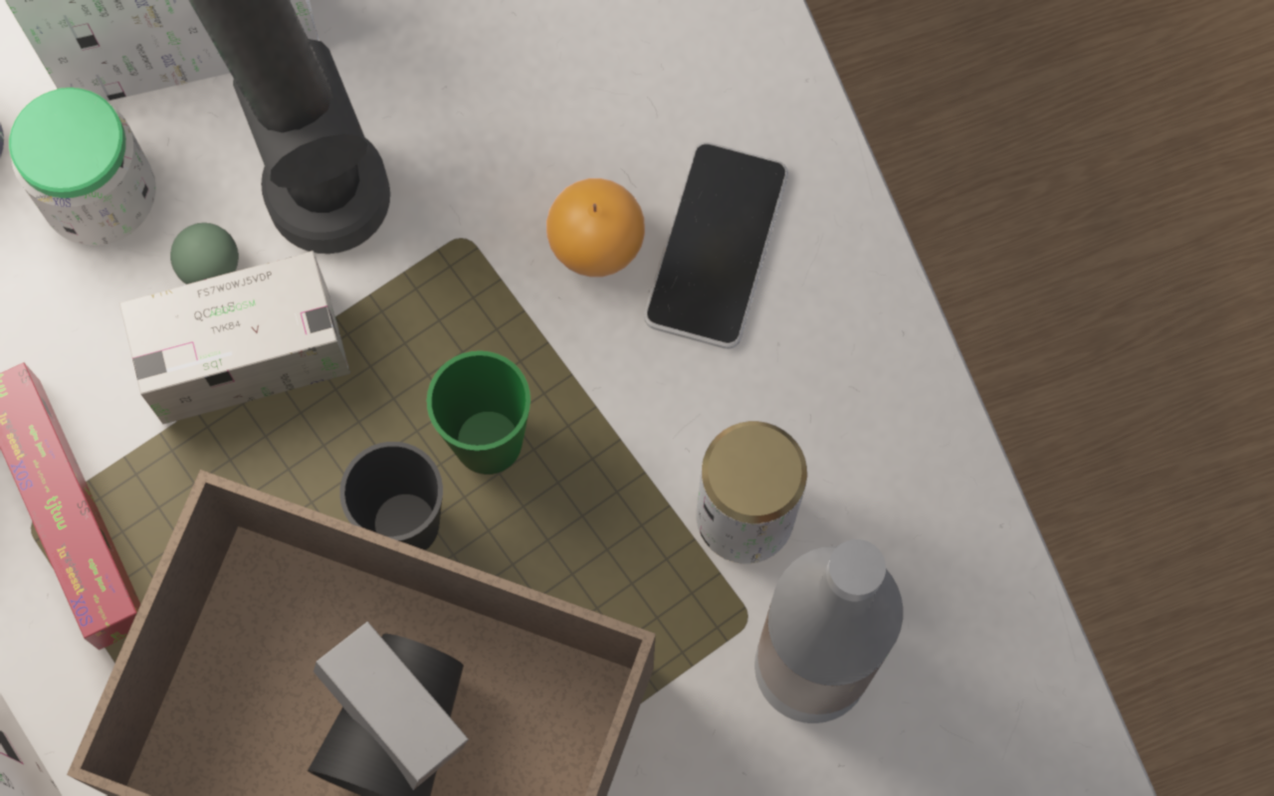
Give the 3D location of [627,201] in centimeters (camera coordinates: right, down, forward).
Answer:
(-0.6, -13.3, 146.6)

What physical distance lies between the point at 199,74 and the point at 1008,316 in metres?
0.952

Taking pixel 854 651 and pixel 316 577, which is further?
pixel 316 577

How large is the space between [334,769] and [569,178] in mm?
453

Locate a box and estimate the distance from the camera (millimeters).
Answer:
(234, 338), 1419 millimeters

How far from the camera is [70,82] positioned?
59.27 inches

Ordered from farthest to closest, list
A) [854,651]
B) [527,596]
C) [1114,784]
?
[1114,784], [527,596], [854,651]

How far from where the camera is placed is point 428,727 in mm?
1332

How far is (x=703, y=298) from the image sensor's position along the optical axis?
1.495m

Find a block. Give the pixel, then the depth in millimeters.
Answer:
(390, 703), 1332 millimeters

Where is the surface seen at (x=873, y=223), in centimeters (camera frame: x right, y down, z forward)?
(16.6, -12.3, 152.0)

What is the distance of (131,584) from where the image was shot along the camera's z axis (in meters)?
1.441

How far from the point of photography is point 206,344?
55.81 inches

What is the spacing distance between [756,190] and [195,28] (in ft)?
1.318

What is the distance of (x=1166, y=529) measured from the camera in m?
2.121

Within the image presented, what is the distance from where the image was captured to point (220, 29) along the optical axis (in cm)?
121.2

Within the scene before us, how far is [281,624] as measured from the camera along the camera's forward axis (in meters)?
1.433

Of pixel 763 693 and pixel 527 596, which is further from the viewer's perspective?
pixel 763 693

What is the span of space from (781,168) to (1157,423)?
0.776 metres
